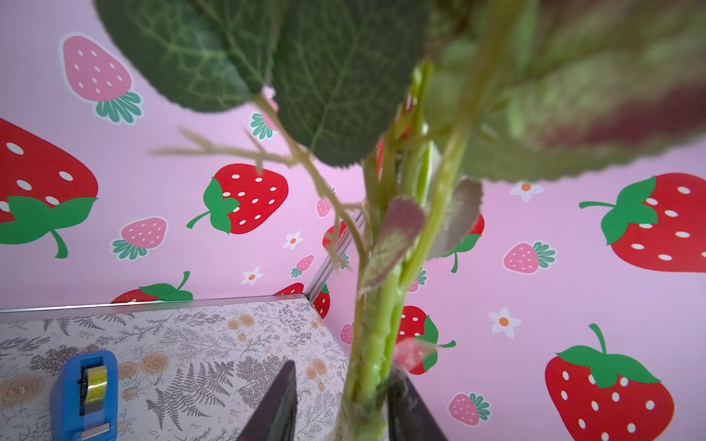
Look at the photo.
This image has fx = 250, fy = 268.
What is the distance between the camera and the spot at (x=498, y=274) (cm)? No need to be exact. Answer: Approx. 59 cm.
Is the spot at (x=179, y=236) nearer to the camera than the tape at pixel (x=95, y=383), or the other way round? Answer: The tape at pixel (x=95, y=383).
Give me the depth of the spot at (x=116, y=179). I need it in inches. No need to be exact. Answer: Approx. 14 in.
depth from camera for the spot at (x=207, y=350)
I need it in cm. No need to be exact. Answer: Approx. 50 cm.
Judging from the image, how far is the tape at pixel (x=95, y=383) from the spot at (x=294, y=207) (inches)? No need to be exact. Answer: Approx. 17 in.
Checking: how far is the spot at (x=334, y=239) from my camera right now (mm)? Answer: Approx. 781 mm.
